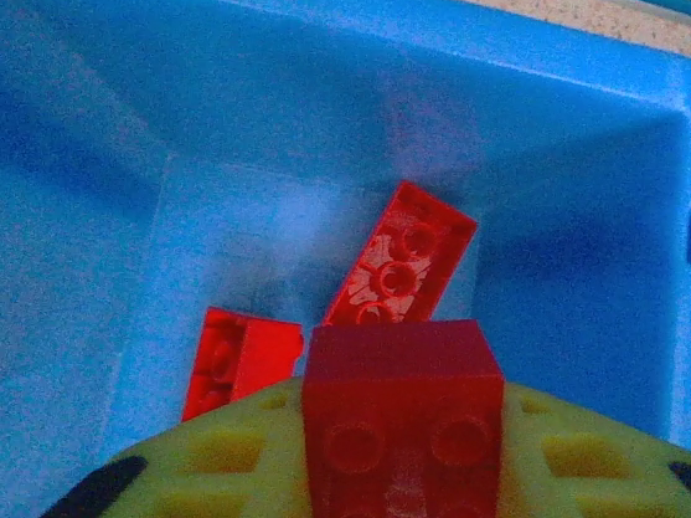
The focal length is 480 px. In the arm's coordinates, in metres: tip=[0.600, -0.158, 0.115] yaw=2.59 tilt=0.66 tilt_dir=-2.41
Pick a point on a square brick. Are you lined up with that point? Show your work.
Square brick: pixel (402, 413)
Going straight down, the gripper lands at: (403, 409)
Gap right in the image ≈ -0.004 m
Gap up in the image ≈ 0.003 m
Image right, in the arm's axes = (cos(yaw), sin(yaw)) = (cos(2.59), sin(2.59)) = (-0.852, 0.524)
Image up, in the arm's axes = (-sin(yaw), cos(yaw)) = (-0.524, -0.852)
Move = gap right × image right + gap up × image up = -0.004 × (-0.852, 0.524) + 0.003 × (-0.524, -0.852) = (0.002, -0.005) m
Goal = tip + move = (0.600, -0.158) + (0.002, -0.005) = (0.602, -0.163) m
Distance to move = √(0.002² + (-0.005)²) = 0.005 m
Lined up (within 0.02 m)? 0.005 < 0.02, so yes
